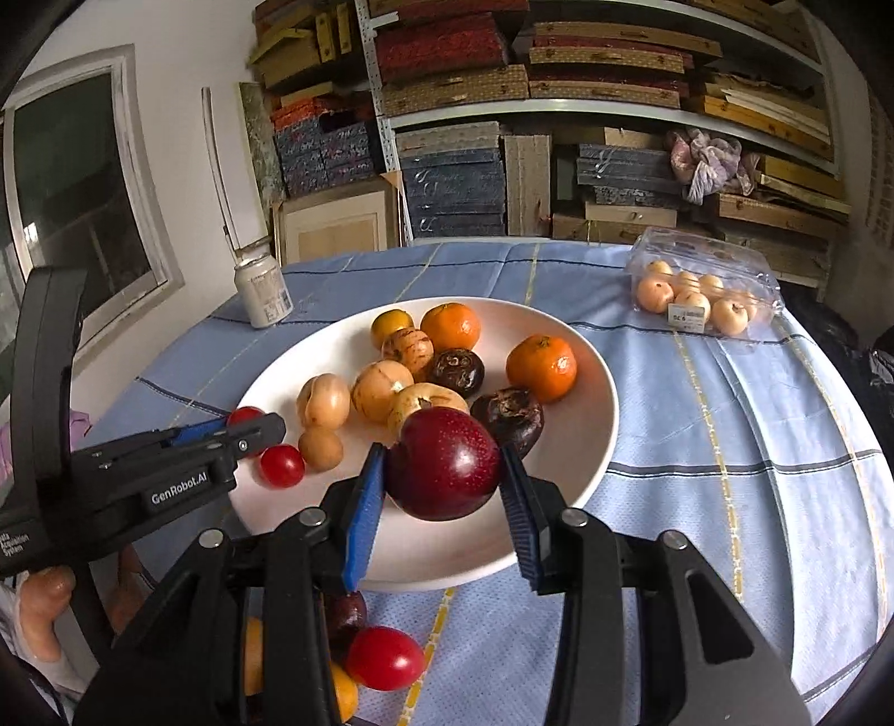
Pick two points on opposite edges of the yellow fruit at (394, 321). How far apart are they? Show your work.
Real size ≈ 3.5 cm
Opposite edges: (371, 338), (407, 313)
Apparent size = √((407 − 371)² + (338 − 313)²) = 44 px
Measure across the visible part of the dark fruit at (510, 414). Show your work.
Real size ≈ 3.8 cm
Opposite edges: (492, 394), (536, 442)
Apparent size = √((536 − 492)² + (442 − 394)²) = 65 px
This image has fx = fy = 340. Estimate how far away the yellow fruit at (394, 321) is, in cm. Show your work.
Distance from the camera = focal length × real size / apparent size = 340 × 3.5 / 44 = 27.0 cm
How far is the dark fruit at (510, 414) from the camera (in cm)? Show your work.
Distance from the camera = focal length × real size / apparent size = 340 × 3.8 / 65 = 19.9 cm
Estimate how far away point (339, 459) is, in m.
0.197
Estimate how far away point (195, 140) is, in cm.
89.4
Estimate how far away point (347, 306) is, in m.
0.416
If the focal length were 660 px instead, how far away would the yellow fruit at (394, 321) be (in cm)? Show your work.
Distance from the camera = focal length × real size / apparent size = 660 × 3.5 / 44 = 52.5 cm
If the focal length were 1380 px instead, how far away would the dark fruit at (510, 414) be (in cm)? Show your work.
Distance from the camera = focal length × real size / apparent size = 1380 × 3.8 / 65 = 80.7 cm
